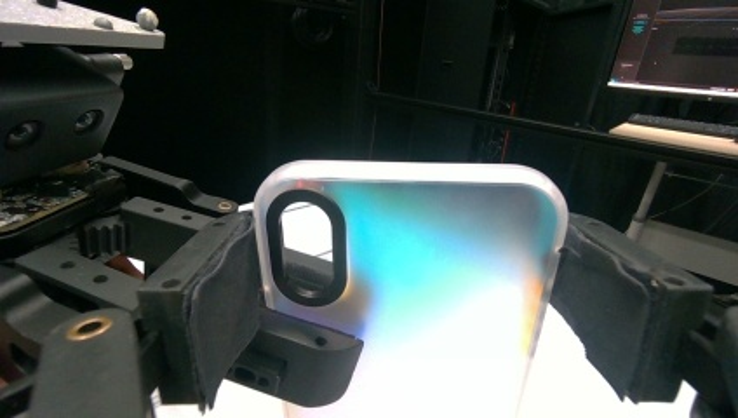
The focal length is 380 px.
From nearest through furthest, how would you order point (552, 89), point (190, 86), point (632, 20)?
point (190, 86), point (632, 20), point (552, 89)

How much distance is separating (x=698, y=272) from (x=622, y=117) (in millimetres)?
640

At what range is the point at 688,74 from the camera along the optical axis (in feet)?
4.102

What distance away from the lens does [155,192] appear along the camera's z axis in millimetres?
152

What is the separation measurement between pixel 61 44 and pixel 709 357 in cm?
18.9

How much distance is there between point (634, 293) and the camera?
69 millimetres

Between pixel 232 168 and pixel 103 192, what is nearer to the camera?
pixel 103 192

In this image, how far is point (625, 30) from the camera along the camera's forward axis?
4.333 feet

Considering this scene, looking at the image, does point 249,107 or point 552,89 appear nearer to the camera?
point 249,107

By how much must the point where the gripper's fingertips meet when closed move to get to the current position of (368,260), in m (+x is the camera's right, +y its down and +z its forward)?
(-0.009, 0.006, -0.021)

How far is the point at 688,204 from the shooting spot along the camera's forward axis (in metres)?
1.403

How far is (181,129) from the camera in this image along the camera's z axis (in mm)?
1099

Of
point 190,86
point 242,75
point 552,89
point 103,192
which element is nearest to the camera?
point 103,192

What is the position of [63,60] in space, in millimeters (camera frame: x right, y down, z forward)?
(-101, -49, 125)

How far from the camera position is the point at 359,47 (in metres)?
1.345

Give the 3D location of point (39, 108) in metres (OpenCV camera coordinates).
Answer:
(-0.100, -0.030, 0.115)

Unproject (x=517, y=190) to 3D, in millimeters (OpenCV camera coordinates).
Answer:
(33, -4, 84)

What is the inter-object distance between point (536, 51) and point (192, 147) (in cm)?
163.7

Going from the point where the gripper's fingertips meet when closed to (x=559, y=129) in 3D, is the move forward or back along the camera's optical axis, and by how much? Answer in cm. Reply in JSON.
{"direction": "forward", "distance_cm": 88.2}

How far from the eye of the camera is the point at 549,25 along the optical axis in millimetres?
1790

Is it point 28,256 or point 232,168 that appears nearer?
point 28,256

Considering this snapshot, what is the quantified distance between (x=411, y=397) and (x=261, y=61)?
1.264 metres

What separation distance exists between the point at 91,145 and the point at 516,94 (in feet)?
6.818

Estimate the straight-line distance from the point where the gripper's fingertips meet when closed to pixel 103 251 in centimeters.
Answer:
10.5

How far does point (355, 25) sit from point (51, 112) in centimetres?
137.2

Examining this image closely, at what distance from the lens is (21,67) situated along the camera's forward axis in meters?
0.114

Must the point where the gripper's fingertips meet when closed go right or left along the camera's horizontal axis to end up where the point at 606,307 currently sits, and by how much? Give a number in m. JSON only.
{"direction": "right", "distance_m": 0.040}
